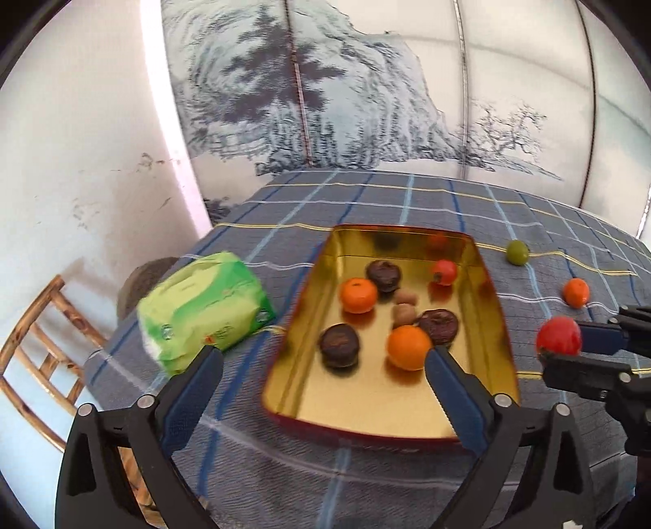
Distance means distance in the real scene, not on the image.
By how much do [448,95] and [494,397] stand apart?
78.4 centimetres

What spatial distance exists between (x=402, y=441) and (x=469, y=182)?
0.661m

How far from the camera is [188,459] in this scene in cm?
14.1

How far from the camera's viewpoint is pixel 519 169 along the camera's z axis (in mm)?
559

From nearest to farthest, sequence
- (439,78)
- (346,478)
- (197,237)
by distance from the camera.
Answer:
1. (346,478)
2. (439,78)
3. (197,237)

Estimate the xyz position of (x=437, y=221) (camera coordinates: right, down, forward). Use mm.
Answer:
(194, -93, 390)

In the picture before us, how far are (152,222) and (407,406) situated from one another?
101.1cm

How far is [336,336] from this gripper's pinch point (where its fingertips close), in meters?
0.081

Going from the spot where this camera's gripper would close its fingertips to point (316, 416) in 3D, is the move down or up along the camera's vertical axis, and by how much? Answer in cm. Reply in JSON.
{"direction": "down", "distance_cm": 7.7}

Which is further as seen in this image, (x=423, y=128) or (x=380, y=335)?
(x=423, y=128)

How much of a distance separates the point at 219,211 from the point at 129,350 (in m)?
0.836

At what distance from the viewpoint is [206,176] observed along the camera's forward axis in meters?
0.859

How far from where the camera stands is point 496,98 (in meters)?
0.461

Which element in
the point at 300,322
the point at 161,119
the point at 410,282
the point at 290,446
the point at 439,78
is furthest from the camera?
the point at 161,119

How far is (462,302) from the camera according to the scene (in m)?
0.253

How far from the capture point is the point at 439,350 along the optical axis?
3.97 inches

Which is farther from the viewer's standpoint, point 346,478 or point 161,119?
point 161,119

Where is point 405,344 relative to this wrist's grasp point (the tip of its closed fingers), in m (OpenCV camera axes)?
(0.065, 0.019, 0.057)

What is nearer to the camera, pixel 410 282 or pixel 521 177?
pixel 410 282

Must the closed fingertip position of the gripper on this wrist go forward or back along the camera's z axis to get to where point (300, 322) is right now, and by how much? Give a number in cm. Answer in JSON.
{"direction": "forward", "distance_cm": 8.8}

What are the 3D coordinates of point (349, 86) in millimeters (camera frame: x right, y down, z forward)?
(74, -548, 570)

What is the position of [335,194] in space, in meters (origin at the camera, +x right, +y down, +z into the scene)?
(0.026, -0.177, 0.522)

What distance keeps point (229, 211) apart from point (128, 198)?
427 mm

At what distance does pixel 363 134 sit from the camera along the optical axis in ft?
2.179

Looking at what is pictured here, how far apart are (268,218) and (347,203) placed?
15.7cm

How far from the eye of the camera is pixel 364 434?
11.9cm

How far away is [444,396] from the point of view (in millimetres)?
85
